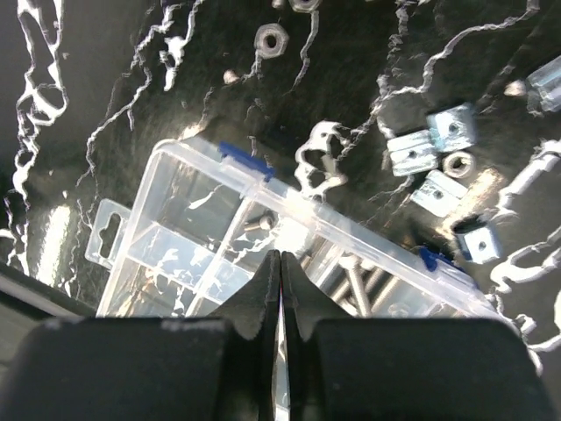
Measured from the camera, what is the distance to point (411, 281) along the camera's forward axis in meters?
0.16

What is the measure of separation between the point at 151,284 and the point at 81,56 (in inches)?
5.67

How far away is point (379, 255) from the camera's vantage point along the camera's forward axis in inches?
6.48

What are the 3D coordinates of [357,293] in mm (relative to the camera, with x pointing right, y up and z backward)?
(42, -45, -197)

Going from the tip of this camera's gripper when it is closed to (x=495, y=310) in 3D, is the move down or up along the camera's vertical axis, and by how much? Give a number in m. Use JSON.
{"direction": "down", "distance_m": 0.038}

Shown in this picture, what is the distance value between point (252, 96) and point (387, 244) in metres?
0.11

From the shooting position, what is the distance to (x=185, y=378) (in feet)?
0.12

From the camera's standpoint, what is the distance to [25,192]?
0.22 m

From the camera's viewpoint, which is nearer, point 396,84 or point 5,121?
point 396,84

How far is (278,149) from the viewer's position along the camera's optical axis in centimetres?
18.6

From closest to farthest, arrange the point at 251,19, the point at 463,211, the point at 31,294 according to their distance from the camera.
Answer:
the point at 251,19 < the point at 463,211 < the point at 31,294

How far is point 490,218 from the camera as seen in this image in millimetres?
183

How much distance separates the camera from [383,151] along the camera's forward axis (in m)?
0.18

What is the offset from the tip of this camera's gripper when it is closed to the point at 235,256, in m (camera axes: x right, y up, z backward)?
(-0.029, -0.007, -0.066)

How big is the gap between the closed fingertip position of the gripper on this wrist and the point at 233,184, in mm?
39

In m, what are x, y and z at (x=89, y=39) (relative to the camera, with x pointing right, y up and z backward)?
(-0.102, 0.091, -0.178)

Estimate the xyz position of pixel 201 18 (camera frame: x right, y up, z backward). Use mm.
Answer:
(-40, 95, -166)

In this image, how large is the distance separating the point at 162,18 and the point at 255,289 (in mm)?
146

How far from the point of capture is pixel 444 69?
6.26 inches

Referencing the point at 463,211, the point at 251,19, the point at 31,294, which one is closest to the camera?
the point at 251,19

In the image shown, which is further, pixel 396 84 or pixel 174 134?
pixel 174 134

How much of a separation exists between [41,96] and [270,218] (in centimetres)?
14.8

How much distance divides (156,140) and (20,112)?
85mm

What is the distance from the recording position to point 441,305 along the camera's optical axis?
0.21 metres

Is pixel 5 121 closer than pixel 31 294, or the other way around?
pixel 5 121

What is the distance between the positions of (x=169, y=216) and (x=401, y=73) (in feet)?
0.50

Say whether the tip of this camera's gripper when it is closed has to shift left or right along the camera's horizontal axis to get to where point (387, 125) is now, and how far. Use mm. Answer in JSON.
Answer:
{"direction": "right", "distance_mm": 54}
